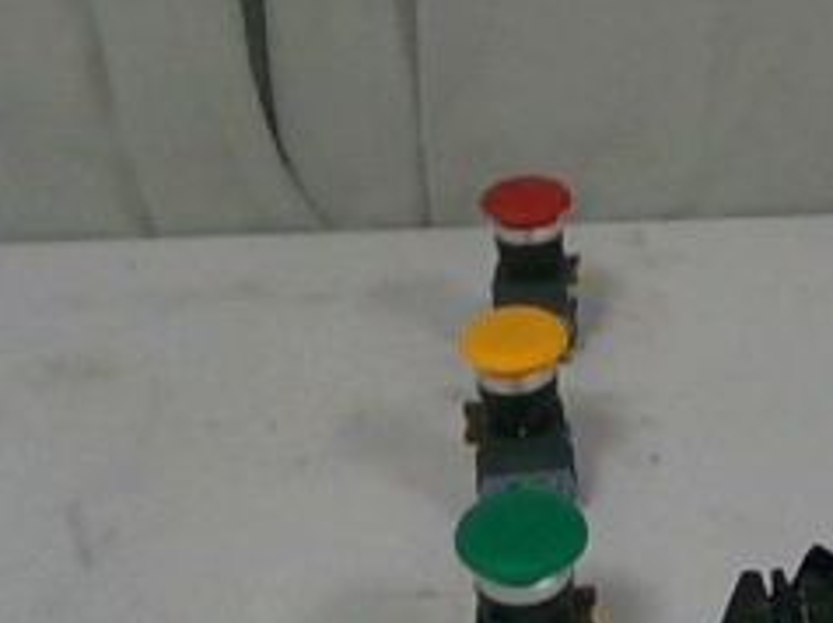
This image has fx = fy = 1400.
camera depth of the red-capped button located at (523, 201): 582 mm
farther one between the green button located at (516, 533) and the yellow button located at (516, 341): the yellow button
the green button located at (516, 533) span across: 37 mm
